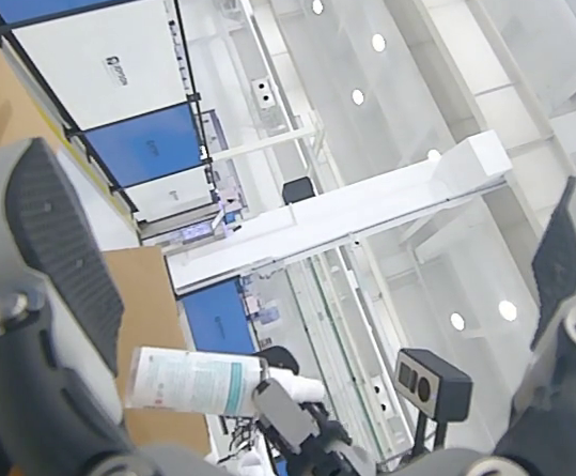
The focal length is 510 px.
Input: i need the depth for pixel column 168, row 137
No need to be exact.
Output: From the lens, pixel column 168, row 137 is about 4.6 m away.
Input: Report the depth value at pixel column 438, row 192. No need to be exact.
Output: The distance from the camera to pixel column 438, row 192 is 5.7 m.
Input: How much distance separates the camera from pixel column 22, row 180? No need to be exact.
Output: The photo places pixel column 22, row 180 at a depth of 0.1 m.
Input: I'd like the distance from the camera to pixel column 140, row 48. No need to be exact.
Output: Along the camera's viewing axis, pixel column 140, row 48 is 3.4 m out.
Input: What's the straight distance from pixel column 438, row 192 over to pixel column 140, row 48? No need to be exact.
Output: Between pixel column 438, row 192 and pixel column 140, row 48, the distance is 3.6 m.
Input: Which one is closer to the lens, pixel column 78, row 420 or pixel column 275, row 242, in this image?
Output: Of pixel column 78, row 420 and pixel column 275, row 242, nearest the camera position is pixel column 78, row 420.
